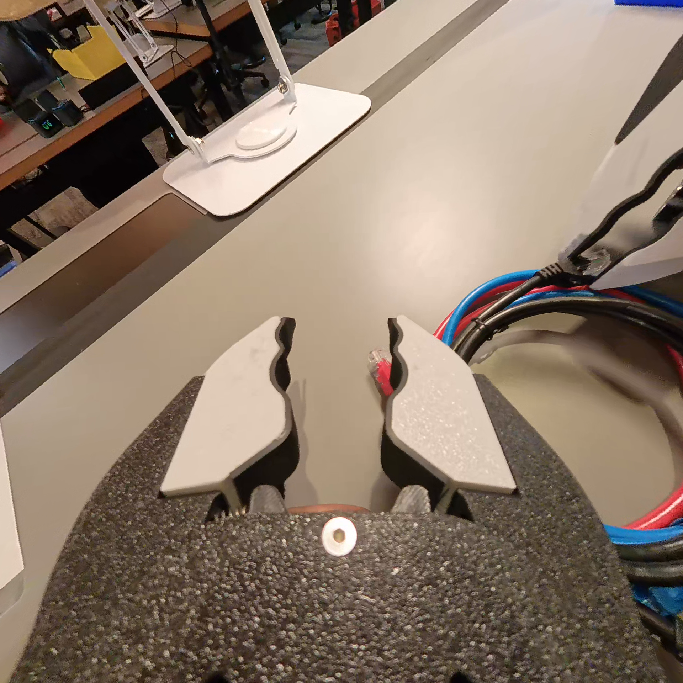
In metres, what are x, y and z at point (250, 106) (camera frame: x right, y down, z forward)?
(-0.124, -0.321, 0.392)

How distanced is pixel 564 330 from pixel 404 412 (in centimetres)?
14.3

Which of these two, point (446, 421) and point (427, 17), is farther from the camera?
point (427, 17)

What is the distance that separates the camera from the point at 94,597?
4.6cm

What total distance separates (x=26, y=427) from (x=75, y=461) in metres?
0.062

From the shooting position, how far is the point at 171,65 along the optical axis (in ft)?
3.585

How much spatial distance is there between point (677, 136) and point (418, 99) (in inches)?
10.60

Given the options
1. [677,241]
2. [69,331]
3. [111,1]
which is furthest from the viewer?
[111,1]

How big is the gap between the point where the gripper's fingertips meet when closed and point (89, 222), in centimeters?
37.3

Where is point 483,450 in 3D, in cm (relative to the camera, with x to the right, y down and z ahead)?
(3.4, 2.6, 6.8)

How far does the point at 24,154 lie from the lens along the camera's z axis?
38.50 inches

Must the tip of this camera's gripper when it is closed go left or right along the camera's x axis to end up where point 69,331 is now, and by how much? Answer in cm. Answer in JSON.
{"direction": "left", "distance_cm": 23.8}

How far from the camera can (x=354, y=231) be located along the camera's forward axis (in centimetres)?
23.8

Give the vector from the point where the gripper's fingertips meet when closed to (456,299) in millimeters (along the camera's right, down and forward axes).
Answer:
(76, -18, 45)

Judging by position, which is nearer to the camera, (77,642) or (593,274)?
(77,642)

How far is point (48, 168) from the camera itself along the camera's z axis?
108.4cm

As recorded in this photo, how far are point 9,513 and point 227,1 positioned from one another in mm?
1865

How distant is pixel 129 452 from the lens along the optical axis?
0.068m

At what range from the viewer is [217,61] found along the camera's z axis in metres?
1.173

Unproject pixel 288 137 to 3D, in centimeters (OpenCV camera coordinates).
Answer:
(-5.8, -22.5, 31.6)

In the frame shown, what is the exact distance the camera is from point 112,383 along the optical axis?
215 millimetres

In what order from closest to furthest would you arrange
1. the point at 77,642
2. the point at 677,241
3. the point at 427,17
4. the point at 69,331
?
1. the point at 77,642
2. the point at 677,241
3. the point at 69,331
4. the point at 427,17

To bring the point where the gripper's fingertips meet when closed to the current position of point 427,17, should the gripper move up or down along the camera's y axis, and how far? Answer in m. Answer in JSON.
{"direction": "up", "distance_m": 0.454}

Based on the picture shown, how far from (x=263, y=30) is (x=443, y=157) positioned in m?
0.255

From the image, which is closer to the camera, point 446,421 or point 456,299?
point 446,421

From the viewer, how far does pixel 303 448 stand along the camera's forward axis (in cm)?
16.4

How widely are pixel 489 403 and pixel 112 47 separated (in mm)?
1937
